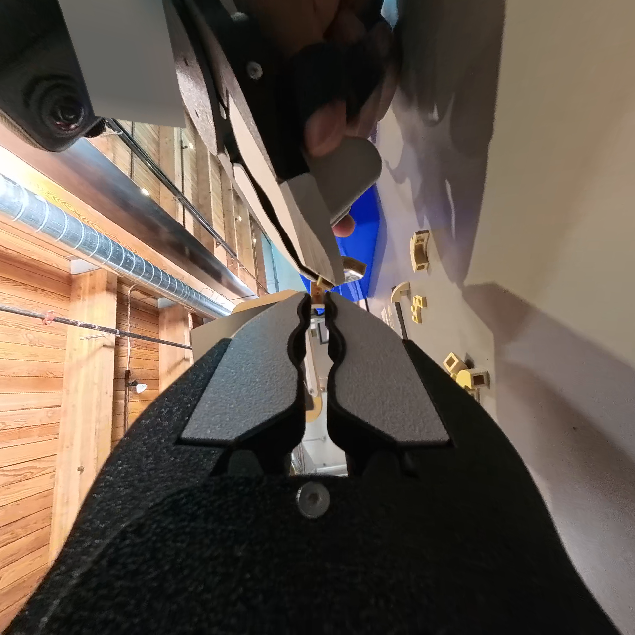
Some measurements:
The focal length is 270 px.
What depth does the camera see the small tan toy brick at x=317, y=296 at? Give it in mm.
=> 141 millimeters
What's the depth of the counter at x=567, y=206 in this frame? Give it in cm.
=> 6.7 centimeters
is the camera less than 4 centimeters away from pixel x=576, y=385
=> no
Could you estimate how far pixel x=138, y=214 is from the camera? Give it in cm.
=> 252.9 centimeters
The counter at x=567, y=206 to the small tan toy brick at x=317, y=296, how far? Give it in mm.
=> 99 millimeters
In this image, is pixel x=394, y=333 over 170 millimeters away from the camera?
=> no
